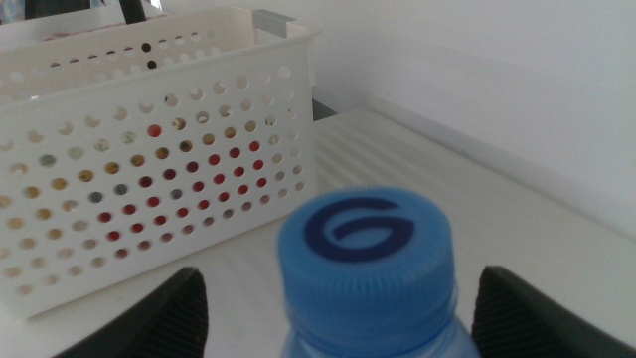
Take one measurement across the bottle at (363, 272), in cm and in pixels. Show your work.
Physical size: about 11.2 cm
Edge pixels: (281, 272), (453, 272)
Size in pixels = 453 - 281 = 172 px
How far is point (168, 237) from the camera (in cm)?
33.4
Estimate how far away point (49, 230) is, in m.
0.28
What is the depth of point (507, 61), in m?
0.36
